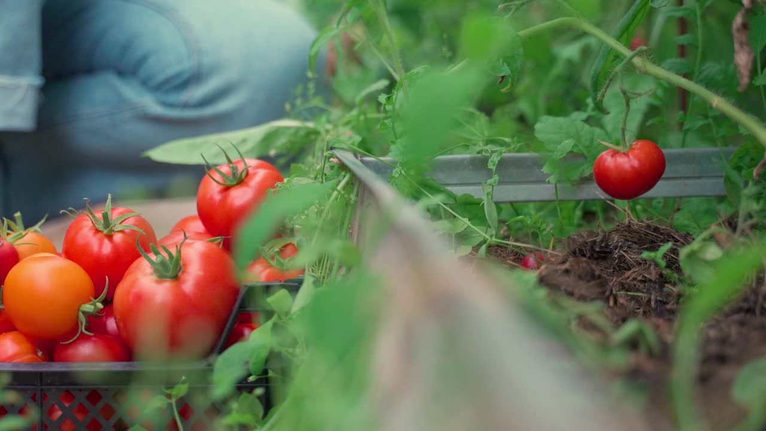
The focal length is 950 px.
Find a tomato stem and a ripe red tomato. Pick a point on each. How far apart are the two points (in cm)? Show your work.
Tomato stem: pixel (89, 312), depth ≈ 65.9 cm
Ripe red tomato: pixel (176, 302), depth ≈ 62.2 cm
Offset across the image ≈ 7.0 cm
Depth offset = 65.9 − 62.2 = 3.7 cm
Total distance = √(offset across the image² + depth offset²) = √(7.0² + 3.7²) = 7.9 cm
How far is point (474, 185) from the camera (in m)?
0.753
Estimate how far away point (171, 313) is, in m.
0.621
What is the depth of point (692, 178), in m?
0.752
